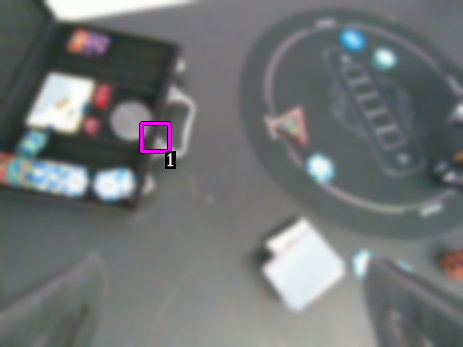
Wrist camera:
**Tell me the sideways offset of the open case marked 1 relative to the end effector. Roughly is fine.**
Left 113mm

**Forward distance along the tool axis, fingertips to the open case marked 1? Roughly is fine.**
311mm

